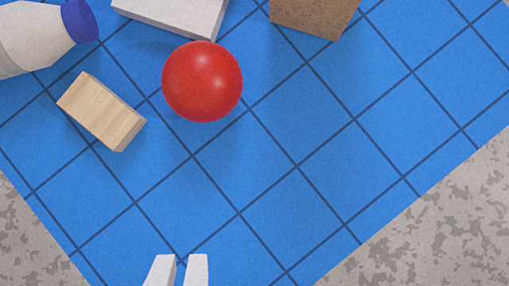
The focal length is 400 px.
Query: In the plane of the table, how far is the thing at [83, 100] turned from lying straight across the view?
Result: roughly 39°
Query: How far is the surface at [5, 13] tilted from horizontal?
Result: roughly 22°
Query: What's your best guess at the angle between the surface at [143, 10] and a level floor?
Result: roughly 1°
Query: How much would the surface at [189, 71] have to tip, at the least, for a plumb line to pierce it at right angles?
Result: roughly 9°
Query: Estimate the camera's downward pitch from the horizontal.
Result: roughly 87°
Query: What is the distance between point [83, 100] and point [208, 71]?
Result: roughly 10cm
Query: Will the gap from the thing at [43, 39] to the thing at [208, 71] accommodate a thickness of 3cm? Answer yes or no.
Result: yes
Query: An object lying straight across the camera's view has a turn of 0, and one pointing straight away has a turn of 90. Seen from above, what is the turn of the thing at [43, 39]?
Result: roughly 15°
